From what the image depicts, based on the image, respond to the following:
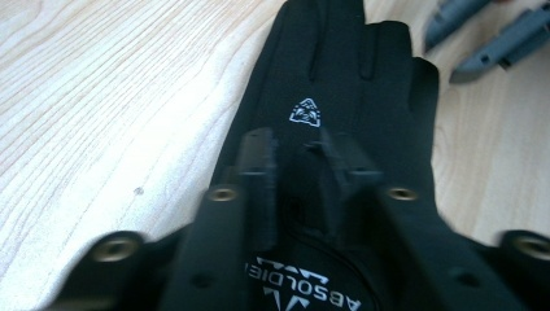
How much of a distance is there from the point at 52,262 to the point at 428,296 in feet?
0.444

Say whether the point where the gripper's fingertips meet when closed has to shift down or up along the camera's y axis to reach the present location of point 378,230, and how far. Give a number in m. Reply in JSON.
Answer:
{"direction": "down", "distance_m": 0.017}

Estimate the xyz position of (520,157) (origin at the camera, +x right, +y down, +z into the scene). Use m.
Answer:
(0.155, 0.001, 0.176)

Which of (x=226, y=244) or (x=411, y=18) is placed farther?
(x=411, y=18)

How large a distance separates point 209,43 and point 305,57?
60 millimetres

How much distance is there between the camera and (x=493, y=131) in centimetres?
18.0

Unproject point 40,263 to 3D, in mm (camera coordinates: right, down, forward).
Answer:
(-95, 44, 113)

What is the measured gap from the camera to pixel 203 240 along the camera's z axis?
0.060 m

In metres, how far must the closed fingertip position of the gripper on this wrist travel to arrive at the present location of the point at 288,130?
0.020

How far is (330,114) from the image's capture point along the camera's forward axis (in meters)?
0.137

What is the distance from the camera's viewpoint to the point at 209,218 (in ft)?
0.221

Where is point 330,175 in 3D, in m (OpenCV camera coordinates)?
(0.017, 0.006, 0.090)

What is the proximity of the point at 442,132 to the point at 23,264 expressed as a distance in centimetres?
22.0

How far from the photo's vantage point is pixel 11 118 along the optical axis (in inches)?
5.25

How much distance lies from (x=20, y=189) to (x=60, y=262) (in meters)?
0.038

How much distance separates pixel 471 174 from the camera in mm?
164

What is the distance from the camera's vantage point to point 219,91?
15.8 centimetres

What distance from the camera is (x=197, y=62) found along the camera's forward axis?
0.164m

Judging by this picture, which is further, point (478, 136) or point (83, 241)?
point (478, 136)

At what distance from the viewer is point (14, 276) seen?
11.0cm

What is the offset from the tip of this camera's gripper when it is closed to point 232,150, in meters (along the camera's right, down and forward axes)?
(-0.028, -0.004, 0.011)

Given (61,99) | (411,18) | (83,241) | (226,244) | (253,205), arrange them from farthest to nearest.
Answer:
1. (411,18)
2. (61,99)
3. (83,241)
4. (253,205)
5. (226,244)

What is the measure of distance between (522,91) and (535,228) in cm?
10.2

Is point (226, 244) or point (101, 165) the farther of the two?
point (101, 165)

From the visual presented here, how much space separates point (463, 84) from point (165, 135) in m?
0.196

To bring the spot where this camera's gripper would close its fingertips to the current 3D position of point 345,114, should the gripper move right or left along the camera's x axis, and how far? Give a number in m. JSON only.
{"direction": "right", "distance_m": 0.025}

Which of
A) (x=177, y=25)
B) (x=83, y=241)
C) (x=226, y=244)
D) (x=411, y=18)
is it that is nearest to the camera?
(x=226, y=244)
